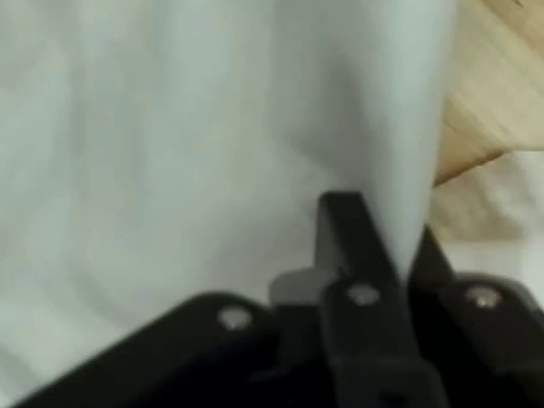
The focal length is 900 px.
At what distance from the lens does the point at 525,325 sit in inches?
4.86

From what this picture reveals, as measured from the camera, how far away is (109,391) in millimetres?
103

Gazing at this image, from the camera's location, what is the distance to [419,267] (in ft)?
0.47

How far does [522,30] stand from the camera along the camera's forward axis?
0.866ft

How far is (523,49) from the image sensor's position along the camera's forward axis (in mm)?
265

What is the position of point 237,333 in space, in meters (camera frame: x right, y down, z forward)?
(-0.005, 0.017, 0.116)

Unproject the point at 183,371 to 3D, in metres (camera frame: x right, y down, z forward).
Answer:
(-0.011, 0.020, 0.107)

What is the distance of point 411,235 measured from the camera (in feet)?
0.50

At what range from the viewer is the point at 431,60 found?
0.514 ft

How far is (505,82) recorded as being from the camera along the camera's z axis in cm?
26.7

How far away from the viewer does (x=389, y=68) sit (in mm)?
159

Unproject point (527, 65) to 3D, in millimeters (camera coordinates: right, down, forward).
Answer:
(74, -41, 266)
